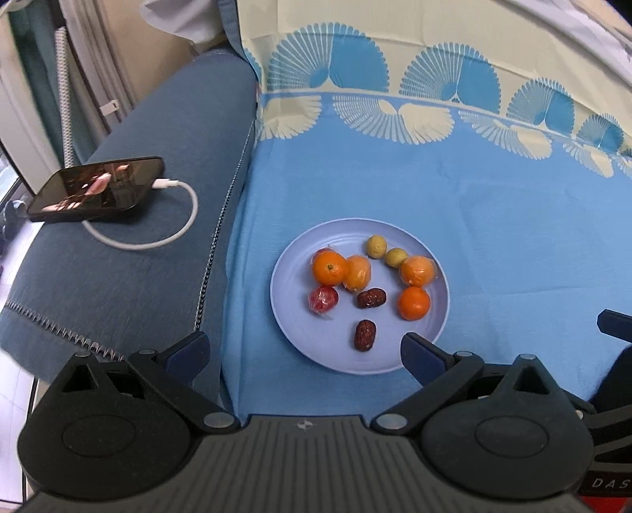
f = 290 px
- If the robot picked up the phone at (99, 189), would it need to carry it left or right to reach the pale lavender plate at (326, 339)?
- Right.
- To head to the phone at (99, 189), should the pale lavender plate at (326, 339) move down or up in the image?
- Up.
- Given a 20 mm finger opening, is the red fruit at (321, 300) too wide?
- Yes.
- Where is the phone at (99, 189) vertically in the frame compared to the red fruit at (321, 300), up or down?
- Up.
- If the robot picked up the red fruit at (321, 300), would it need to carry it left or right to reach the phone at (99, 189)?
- Left.
